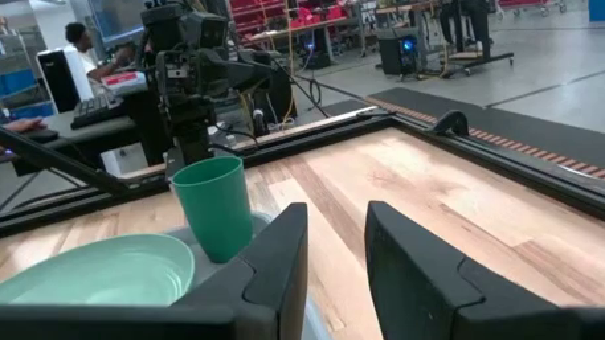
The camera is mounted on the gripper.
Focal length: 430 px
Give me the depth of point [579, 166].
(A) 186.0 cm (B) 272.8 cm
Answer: B
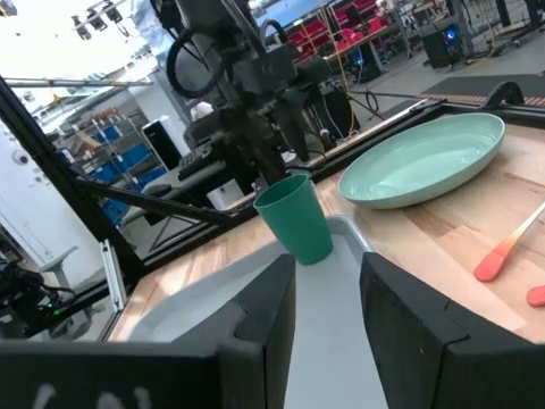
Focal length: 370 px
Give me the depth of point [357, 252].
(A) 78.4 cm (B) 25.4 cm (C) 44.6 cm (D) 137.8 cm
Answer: C
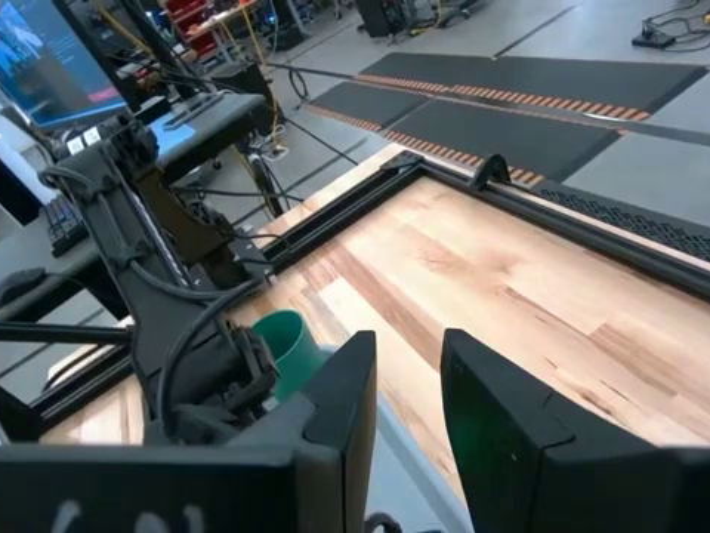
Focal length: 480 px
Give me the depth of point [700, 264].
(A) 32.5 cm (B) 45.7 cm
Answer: B
